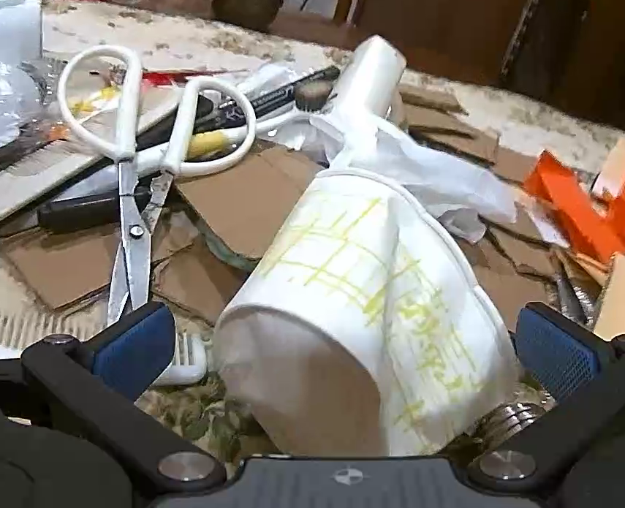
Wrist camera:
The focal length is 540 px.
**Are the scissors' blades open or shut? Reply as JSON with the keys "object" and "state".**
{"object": "scissors", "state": "slightly open"}

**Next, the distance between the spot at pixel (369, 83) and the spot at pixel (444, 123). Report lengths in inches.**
It comes to 5.0 inches.

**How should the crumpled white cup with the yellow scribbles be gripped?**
Gently, so it isn't crushed further.

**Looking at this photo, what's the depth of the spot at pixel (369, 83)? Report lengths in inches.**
Somewhere near 10.5 inches.

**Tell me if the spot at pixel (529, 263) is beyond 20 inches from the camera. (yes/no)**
No

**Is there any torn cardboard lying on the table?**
Yes, several pieces of brown cardboard are scattered across it.

